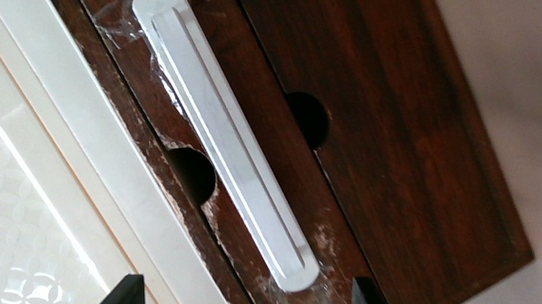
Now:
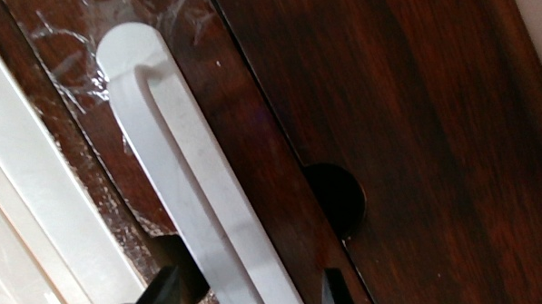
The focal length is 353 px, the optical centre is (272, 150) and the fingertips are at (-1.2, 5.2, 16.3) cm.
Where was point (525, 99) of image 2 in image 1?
[436, 49]
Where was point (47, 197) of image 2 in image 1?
[83, 116]
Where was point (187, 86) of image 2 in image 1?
[202, 31]
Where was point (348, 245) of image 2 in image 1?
[318, 154]
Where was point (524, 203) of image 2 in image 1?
[438, 123]
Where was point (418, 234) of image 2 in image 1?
[367, 145]
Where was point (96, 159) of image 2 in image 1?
[127, 85]
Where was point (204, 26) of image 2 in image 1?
out of view
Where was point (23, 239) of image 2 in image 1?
[60, 150]
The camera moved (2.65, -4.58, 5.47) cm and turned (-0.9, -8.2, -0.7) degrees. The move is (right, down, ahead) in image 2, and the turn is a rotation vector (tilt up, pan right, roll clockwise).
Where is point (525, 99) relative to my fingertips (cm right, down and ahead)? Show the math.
Match in image 1: (436, 49)
Lens distortion: small
With the camera's turn undone = (436, 49) rotated by (0.9, 8.2, 0.7) degrees = (505, 37)
Disparity in y = 37 − 99 = -62 px
Pixels from centre = 37 − 150 = -113 px
Depth = (focal length × move down − pixels from centre × move ahead) / disparity = (353 × (-4.58) − (-113) × 5.47) / (-62) = (-1616.74 − (-618.11)) / (-62) = -998.63 / (-62) = 16.1 cm
Right of the camera = (x − centre x) × depth / focal length = (525 − 272) × 16.1 / 353 = 11.5 cm
Down from the camera = (y − centre y) × depth / focal length = (99 − 150) × 16.1 / 353 = -2.3 cm
Offset = (right, down, depth) − fingertips = (11.5, -2.3, 16.1) − (-1.2, 5.2, 16.3) = (12.7, -7.5, -0.2) cm
Is that point where the fingertips would close? no
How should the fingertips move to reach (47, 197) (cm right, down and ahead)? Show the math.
Match in image 1: (83, 116)
Lens distortion: small
With the camera's turn undone = (83, 116) rotated by (0.9, 8.2, 0.7) degrees = (144, 111)
Disparity in x = 144 − 47 = 97 px
Pixels from centre = 144 − 272 = -128 px
Depth = (focal length × move right − pixels from centre × move ahead) / disparity = (353 × 2.65 − (-128) × 5.47) / 97 = (935.45 − (-700.16)) / 97 = 1635.61 / 97 = 16.9 cm
Right of the camera = (x − centre x) × depth / focal length = (47 − 272) × 16.9 / 353 = -10.8 cm
Down from the camera = (y − centre y) × depth / focal length = (197 − 150) × 16.9 / 353 = 2.3 cm
Offset = (right, down, depth) − fingertips = (-10.8, 2.3, 16.9) − (-1.2, 5.2, 16.3) = (-9.6, -2.9, 0.6) cm
Is that point where the fingertips would close? no
